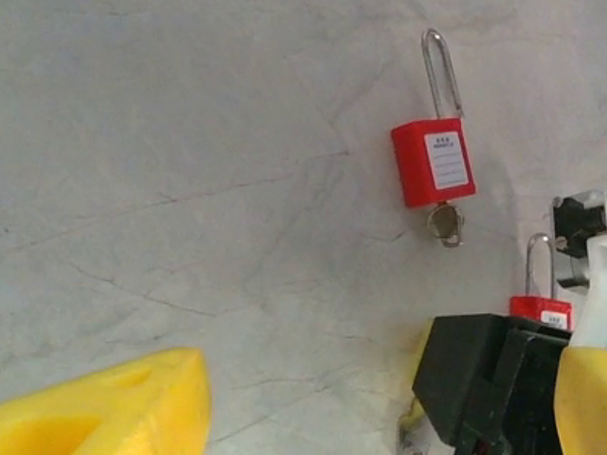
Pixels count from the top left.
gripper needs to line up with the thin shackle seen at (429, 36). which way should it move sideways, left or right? right
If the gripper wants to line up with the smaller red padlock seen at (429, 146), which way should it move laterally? right
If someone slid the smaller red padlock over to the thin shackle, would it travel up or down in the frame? up
